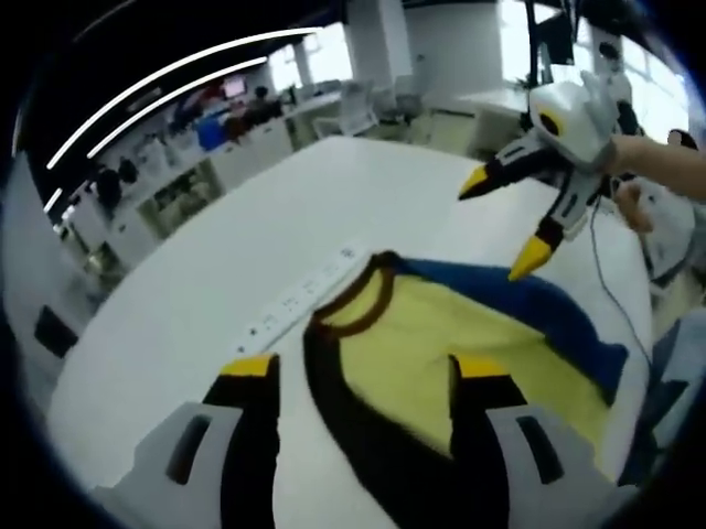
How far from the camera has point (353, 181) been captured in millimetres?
575

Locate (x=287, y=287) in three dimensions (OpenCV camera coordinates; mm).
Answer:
(-119, 46, 362)

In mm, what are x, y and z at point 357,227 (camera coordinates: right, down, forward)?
(-7, -58, 438)

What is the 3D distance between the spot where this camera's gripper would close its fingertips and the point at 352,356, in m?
0.153

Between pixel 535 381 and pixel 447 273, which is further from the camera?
pixel 447 273

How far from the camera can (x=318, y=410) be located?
0.217 meters

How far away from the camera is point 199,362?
0.277m

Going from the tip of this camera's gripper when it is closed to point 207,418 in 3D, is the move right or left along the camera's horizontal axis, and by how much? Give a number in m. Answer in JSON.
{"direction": "left", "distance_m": 0.046}

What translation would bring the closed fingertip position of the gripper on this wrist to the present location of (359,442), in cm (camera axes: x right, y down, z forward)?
(0.0, 13.8, 6.1)

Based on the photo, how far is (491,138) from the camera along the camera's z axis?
174.4 cm

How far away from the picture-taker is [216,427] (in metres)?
0.046

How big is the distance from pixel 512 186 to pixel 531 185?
0.066 m

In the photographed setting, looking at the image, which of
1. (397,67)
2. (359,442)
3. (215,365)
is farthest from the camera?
(397,67)

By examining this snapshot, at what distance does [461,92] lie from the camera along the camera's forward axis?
325.8 centimetres

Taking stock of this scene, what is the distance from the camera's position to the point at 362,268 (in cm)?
36.5

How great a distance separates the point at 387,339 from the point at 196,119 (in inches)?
231.89

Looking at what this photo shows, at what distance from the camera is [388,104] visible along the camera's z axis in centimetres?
275.6

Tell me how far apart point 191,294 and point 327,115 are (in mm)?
2457

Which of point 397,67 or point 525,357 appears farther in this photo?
point 397,67

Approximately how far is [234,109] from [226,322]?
5.247 m

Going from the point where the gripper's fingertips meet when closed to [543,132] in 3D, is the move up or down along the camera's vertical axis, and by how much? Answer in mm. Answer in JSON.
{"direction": "up", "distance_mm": 167}

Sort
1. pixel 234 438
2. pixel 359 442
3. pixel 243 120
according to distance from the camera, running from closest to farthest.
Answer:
1. pixel 234 438
2. pixel 359 442
3. pixel 243 120

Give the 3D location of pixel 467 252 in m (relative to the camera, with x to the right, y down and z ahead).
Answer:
(0.170, -0.009, 0.352)

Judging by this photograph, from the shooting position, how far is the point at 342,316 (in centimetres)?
30.1

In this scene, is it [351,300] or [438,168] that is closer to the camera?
[351,300]

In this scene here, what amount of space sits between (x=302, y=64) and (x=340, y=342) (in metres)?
6.159

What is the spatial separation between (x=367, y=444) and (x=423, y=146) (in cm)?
307.9
